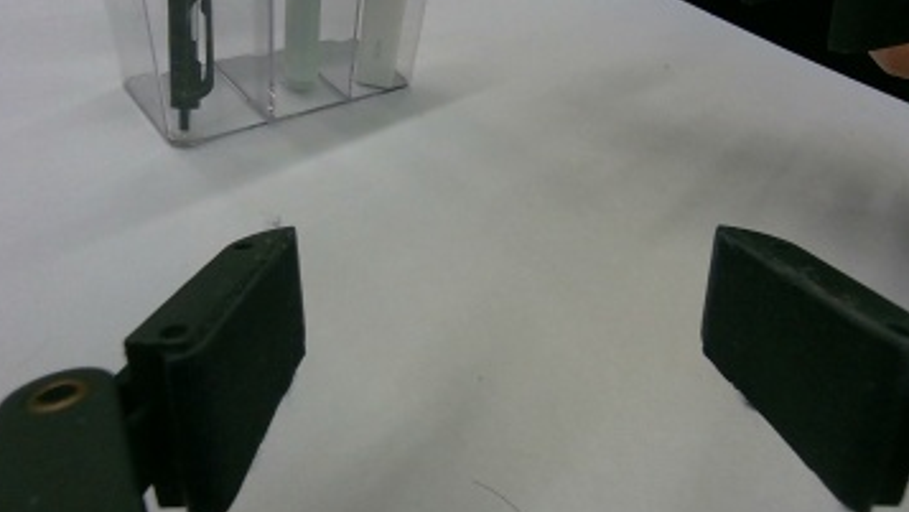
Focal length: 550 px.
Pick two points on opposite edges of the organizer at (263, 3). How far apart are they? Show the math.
Physical span ~ 12.9 cm
Edge pixels: (113, 29), (418, 29)
Span in the image = 418 - 113 = 305 px
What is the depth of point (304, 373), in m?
0.164
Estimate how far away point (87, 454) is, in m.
0.052
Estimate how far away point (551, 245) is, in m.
0.229
